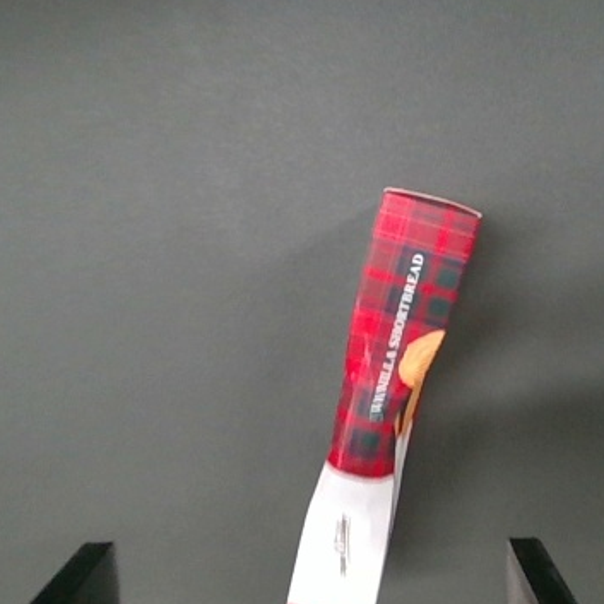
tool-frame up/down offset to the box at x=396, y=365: up: 0.02 m
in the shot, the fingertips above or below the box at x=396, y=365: below
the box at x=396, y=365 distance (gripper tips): 0.12 m
